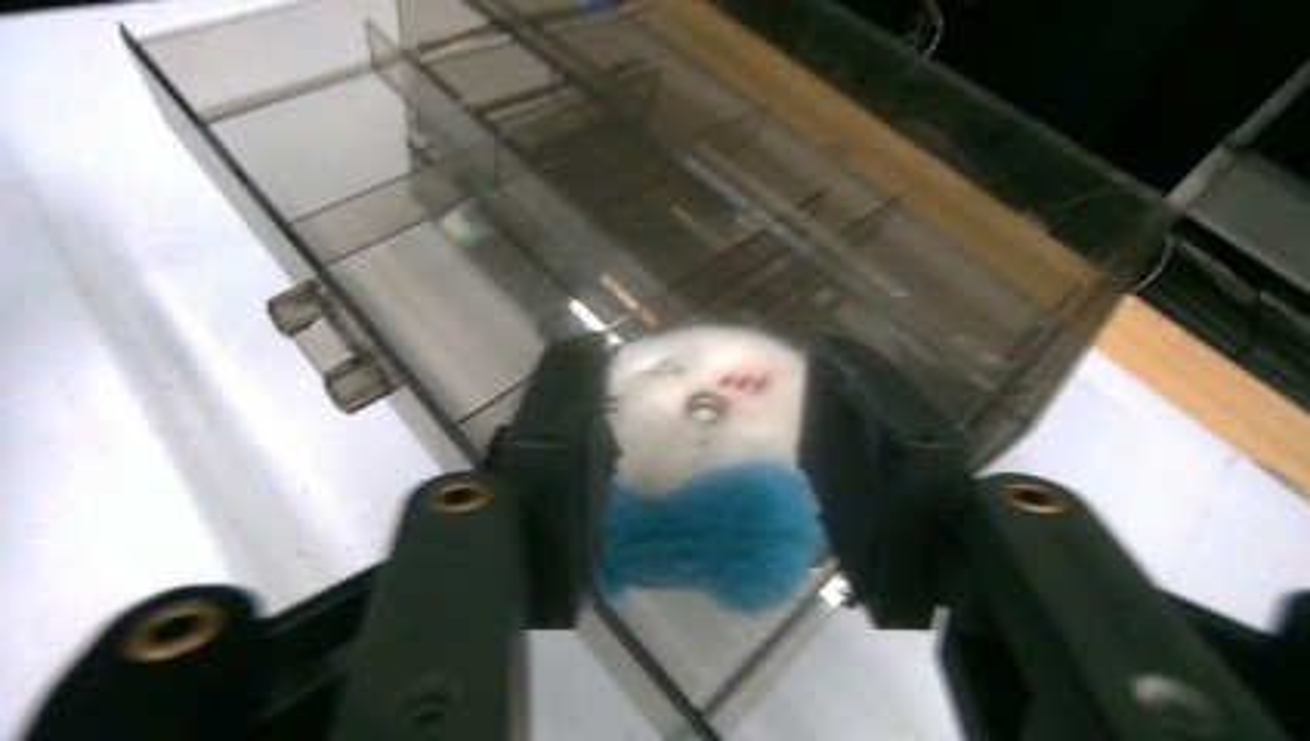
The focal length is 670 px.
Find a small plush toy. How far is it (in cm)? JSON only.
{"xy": [712, 532], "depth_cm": 9.9}
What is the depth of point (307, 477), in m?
0.210
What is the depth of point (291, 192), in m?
0.207
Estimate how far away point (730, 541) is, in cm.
9.9
